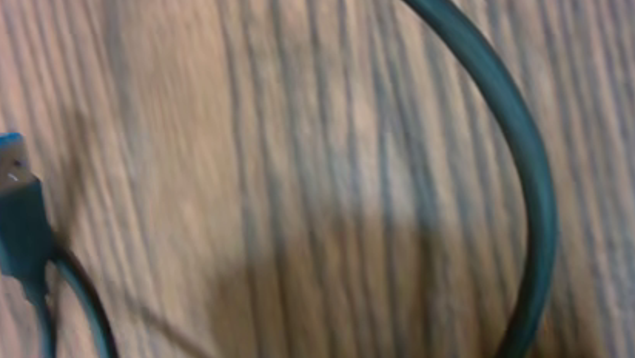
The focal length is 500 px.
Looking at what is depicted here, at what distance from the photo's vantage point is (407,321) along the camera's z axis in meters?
0.107

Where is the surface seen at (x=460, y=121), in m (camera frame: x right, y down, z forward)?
(0.029, -0.012, 0.101)

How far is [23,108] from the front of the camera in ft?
0.501

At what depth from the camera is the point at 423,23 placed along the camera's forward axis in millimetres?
104

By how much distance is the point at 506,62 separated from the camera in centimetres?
9.8

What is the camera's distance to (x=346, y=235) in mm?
112

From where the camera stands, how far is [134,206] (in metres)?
0.137

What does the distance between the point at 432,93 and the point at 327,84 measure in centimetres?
2.4

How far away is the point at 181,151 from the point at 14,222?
4.9 centimetres

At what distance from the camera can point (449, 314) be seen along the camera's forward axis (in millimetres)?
103

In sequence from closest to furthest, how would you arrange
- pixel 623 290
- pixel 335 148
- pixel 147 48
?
pixel 623 290, pixel 335 148, pixel 147 48

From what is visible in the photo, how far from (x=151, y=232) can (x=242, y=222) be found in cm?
2.9

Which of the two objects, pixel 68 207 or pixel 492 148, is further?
pixel 68 207

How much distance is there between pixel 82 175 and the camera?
0.144m

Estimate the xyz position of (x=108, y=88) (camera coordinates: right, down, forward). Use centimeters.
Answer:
(-5.6, -2.4, 13.9)

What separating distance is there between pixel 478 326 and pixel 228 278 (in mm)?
61

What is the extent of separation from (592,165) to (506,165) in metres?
0.016

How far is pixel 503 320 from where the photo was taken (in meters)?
0.099

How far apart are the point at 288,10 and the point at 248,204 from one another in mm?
46

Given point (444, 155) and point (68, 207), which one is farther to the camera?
point (68, 207)

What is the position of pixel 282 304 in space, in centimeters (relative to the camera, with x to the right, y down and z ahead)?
(-0.8, 3.0, 11.9)

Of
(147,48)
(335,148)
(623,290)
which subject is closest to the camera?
(623,290)

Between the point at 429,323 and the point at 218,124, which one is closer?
the point at 429,323
